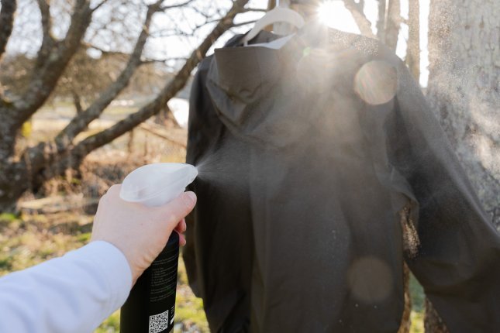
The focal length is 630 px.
The range from the camera to the coat hanger near (273, 19) is 132 cm.
